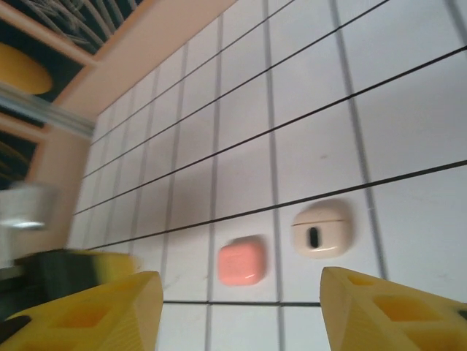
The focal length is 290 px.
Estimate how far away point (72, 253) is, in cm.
22.5
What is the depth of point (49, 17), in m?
0.559
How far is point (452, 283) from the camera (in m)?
0.200
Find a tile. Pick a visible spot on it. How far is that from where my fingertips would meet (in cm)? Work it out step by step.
Where the fingertips would meet: pixel (239, 285), depth ≈ 9.3 cm
Tile: pixel (257, 224), depth ≈ 33.1 cm
Forward = object depth - fingertip depth = 33.1 - 9.3 = 23.8 cm
Right of the fingertips ≈ 2.5 cm
Down from the fingertips ≈ 1.9 cm
Straight-line distance = sqrt(forward^2 + right^2 + down^2) = sqrt(23.8^2 + 2.5^2 + 1.9^2) = 24.0 cm
